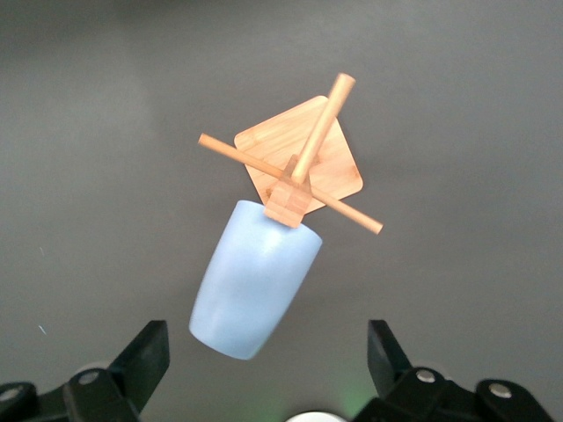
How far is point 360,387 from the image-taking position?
62.9cm

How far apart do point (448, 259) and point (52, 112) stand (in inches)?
27.74

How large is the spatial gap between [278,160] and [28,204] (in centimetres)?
44.6

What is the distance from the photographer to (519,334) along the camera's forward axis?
0.594 meters

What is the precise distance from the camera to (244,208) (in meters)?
0.244

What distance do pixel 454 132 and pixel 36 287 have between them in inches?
30.53

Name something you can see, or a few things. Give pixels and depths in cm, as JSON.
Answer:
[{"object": "cup", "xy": [256, 277], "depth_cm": 23.5}]

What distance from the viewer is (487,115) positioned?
1.724 feet

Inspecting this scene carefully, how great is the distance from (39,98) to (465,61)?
26.76 inches

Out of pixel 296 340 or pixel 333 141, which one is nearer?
pixel 333 141

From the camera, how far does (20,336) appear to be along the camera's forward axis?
64.2cm

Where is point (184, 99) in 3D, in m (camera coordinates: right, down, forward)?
(-0.159, -0.180, 0.542)

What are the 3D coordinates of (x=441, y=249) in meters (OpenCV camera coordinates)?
(0.265, 0.062, 0.571)

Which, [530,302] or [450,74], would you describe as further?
[530,302]

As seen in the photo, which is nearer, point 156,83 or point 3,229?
point 156,83

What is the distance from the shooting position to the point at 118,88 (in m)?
0.543

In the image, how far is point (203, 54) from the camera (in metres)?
0.527

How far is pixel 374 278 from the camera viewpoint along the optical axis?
0.586 m
